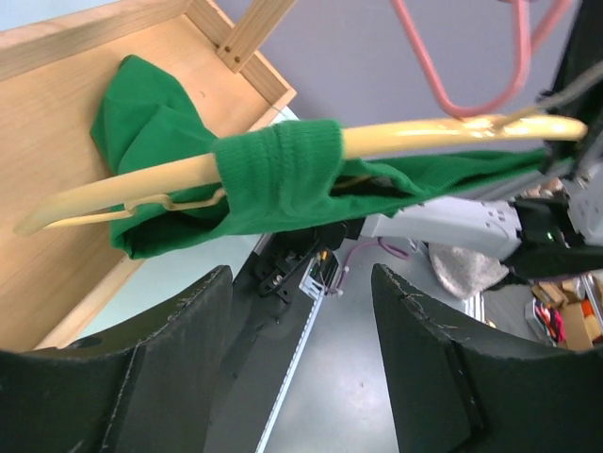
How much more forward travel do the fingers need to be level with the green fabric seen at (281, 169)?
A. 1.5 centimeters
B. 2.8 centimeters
B. 2.8 centimeters
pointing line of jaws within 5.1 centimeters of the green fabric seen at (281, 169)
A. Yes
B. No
A. Yes
